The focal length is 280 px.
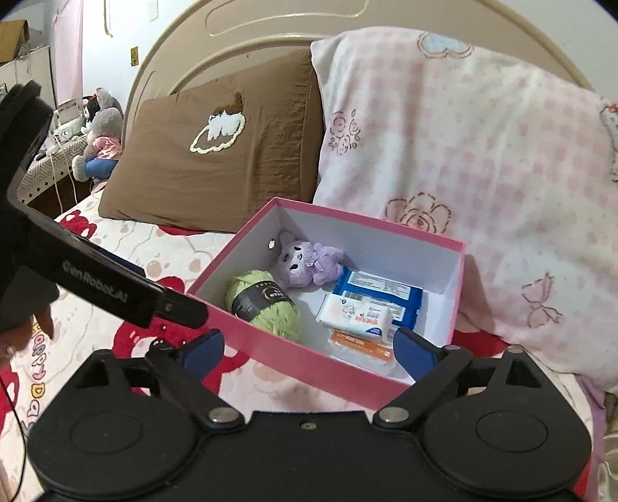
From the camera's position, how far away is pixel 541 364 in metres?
0.286

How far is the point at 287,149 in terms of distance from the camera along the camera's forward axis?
17.59 inches

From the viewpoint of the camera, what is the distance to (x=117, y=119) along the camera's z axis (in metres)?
0.953

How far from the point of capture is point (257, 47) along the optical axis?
45.9cm

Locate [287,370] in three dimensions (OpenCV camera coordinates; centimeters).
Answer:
(-2.3, 12.1, 32.5)

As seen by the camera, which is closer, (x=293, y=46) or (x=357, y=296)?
(x=357, y=296)

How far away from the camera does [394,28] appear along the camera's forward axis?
289mm

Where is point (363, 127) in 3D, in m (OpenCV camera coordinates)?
(0.077, -0.193, 0.358)

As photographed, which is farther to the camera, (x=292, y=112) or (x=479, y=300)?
(x=292, y=112)

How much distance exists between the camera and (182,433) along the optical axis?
0.048 m

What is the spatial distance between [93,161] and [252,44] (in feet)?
3.015

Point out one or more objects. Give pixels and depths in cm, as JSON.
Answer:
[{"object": "bedside plush", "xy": [101, 135], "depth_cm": 92.0}, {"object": "headboard", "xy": [270, 30], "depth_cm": 42.3}]

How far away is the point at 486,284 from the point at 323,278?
9.07 inches

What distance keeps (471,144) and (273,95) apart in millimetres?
325

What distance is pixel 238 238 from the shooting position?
14.73 inches

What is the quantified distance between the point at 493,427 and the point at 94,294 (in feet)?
0.519

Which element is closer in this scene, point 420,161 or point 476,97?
point 476,97

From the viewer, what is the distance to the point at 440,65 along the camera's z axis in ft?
0.887
